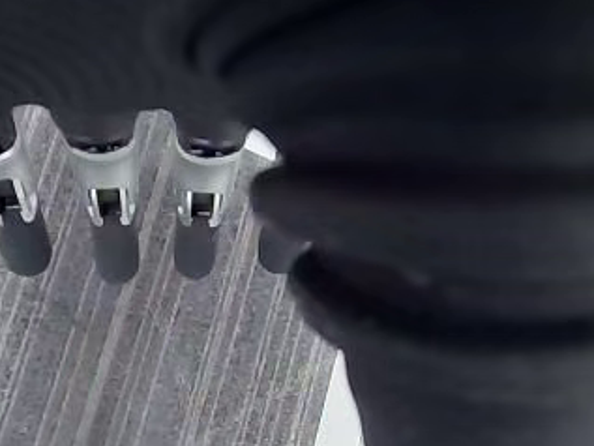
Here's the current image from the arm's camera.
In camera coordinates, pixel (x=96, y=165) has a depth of 17.8 cm.
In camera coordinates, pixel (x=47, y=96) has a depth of 7.8 cm.
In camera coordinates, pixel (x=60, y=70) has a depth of 7.3 cm.
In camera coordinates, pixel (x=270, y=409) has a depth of 58.5 cm.
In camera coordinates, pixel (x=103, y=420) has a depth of 52.1 cm.
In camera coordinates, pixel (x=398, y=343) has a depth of 6.2 cm.
